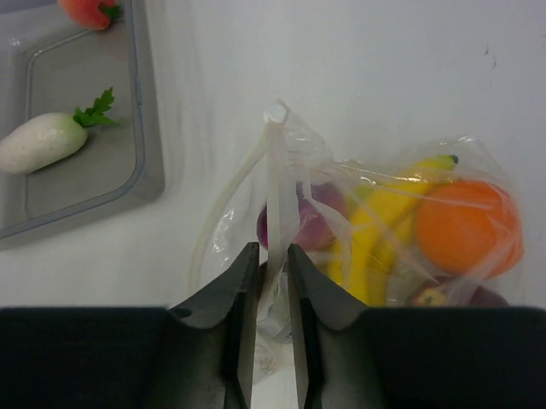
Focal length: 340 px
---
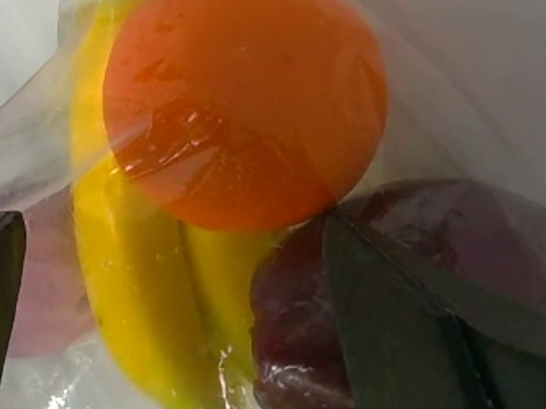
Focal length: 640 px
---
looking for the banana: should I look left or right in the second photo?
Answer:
left
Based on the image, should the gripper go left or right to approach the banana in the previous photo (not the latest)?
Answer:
right
